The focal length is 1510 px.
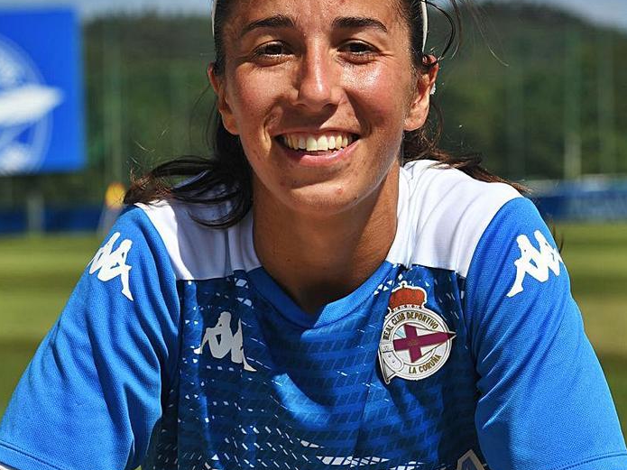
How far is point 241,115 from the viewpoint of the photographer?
248 centimetres

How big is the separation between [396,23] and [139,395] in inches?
30.1

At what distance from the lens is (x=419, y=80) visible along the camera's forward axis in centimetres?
265

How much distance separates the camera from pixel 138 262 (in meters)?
2.61

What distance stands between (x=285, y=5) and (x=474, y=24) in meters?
0.63

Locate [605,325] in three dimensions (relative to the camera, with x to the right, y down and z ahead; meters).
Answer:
(2.49, 0.77, 12.99)

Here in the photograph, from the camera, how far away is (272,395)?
103 inches

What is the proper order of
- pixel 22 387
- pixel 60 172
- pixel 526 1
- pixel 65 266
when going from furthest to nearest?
pixel 60 172
pixel 65 266
pixel 526 1
pixel 22 387

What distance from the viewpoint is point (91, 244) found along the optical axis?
32.5 metres

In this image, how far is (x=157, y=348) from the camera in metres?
2.62

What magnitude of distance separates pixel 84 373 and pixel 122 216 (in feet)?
1.09

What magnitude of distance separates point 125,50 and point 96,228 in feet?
28.9

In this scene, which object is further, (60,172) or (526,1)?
(60,172)

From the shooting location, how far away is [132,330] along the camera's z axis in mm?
2561

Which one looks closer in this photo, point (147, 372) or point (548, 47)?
point (147, 372)

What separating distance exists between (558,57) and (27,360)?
123 ft

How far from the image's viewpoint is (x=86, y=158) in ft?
141

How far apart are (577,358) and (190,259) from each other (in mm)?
685

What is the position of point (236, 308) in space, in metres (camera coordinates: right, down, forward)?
(-0.14, 0.13, 2.67)

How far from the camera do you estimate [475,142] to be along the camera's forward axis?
360 centimetres

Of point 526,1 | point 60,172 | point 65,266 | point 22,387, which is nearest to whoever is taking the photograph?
point 22,387

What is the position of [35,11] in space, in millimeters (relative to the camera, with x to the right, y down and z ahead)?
(-7021, -5656, 37842)

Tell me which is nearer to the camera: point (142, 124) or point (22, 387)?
point (22, 387)
